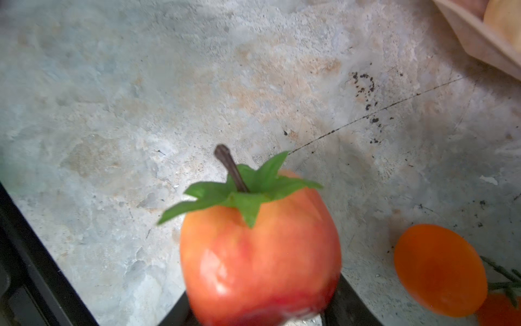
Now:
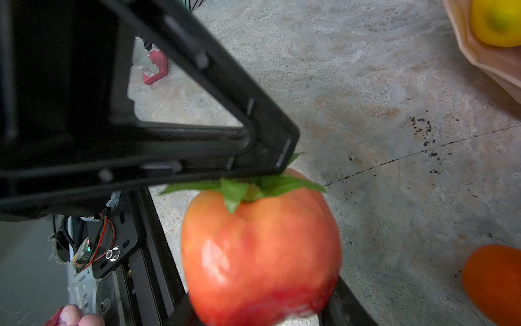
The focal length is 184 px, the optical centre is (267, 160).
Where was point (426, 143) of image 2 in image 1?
[368, 107]
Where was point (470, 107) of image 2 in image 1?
[415, 57]
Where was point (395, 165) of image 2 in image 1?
[334, 137]
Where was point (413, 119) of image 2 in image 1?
[355, 75]
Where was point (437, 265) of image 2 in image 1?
[372, 244]
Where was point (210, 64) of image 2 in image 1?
moved
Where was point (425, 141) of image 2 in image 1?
[367, 104]
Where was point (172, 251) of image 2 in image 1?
[71, 280]
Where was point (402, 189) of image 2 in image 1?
[341, 165]
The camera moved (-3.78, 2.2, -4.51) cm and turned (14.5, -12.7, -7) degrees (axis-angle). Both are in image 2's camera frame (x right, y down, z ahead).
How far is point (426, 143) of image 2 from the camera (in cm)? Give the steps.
In image 1: (368, 107)
Lens distortion: small
Corrected for the turn = (368, 107) rotated by (-14.5, 12.7, 7) degrees = (428, 167)
Parallax in y = 167 - 143 = 24 px
Pixels from centre = 167 - 160 = 7 px
Depth = (focal length * move down - pixels from centre * move ahead) / parallax = (184 * 2.2 - 7 * (-4.51)) / 24 = (404.8 - (-31.57)) / 24 = 436.37 / 24 = 18.2 cm
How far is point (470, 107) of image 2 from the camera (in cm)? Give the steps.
In image 1: (415, 57)
Lens distortion: small, but non-square pixels can throw off triangulation
Depth ~ 17.3 cm
